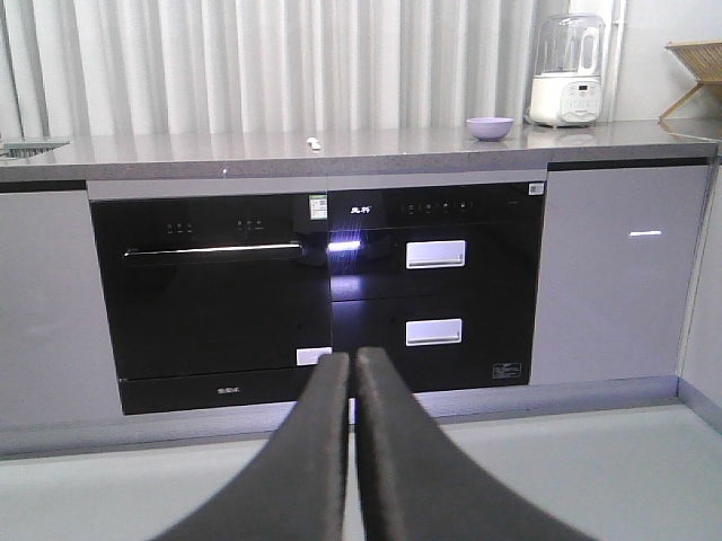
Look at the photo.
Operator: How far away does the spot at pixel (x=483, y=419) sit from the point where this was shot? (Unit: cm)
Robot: 168.6 centimetres
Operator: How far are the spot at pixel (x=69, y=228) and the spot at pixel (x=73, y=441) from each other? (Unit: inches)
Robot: 24.8 inches
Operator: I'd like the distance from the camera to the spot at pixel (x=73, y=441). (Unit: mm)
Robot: 1572 millimetres
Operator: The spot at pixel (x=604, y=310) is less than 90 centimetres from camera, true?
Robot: Nope
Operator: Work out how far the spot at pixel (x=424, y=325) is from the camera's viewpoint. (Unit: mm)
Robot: 1575 millimetres
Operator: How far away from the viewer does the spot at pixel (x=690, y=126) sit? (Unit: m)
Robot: 1.827 metres
